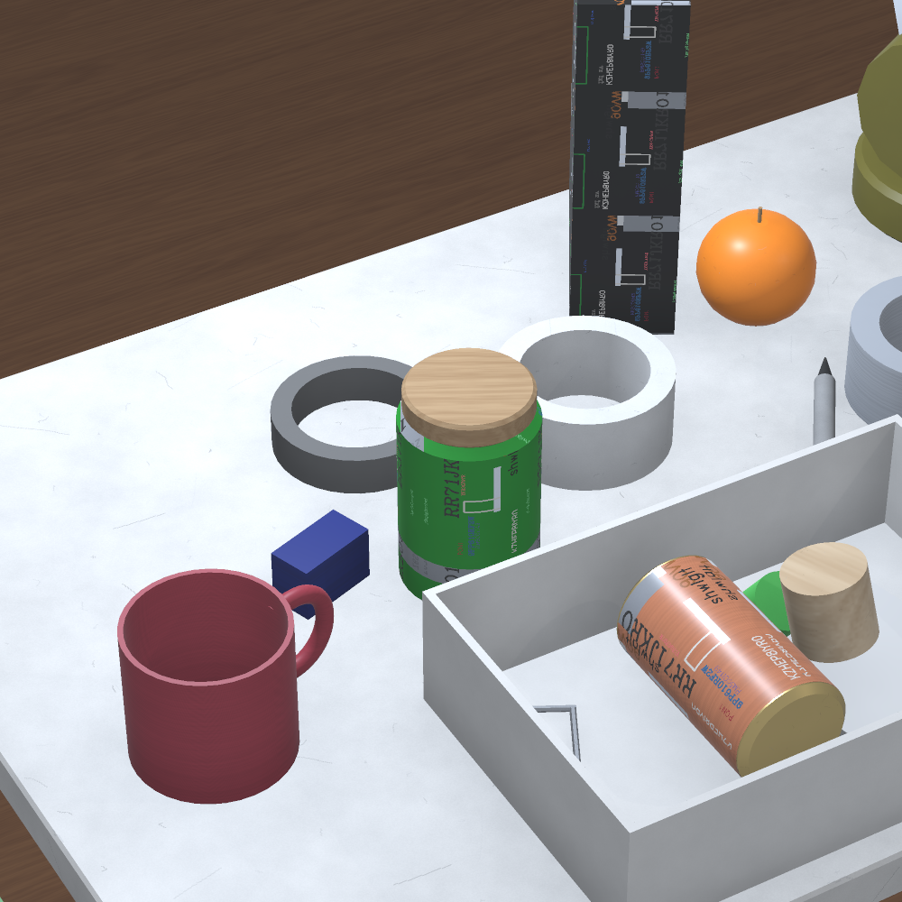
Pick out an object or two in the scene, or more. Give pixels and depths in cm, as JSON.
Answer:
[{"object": "box", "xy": [627, 159], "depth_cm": 183.1}, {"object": "jar", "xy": [466, 465], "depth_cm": 163.7}]

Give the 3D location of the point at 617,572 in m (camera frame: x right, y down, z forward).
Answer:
(0.089, 0.065, 1.670)

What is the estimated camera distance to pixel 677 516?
5.479ft

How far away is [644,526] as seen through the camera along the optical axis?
5.449ft

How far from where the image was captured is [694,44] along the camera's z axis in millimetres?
3650

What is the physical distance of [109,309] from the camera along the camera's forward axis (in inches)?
127.48

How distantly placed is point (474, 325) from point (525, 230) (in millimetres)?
108

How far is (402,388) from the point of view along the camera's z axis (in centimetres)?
165.4

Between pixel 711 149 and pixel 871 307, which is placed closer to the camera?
pixel 871 307

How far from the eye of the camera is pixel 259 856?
1565 mm

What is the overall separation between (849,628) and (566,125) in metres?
1.959

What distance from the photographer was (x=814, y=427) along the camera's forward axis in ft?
5.984

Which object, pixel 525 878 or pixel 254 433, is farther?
pixel 254 433

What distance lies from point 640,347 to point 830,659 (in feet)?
0.902

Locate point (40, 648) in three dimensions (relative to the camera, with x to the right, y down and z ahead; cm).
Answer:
(-22.2, 10.6, 168.8)

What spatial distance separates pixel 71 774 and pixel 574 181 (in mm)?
480

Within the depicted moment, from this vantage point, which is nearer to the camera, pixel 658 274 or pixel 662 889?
pixel 662 889

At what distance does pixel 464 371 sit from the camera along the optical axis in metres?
1.664
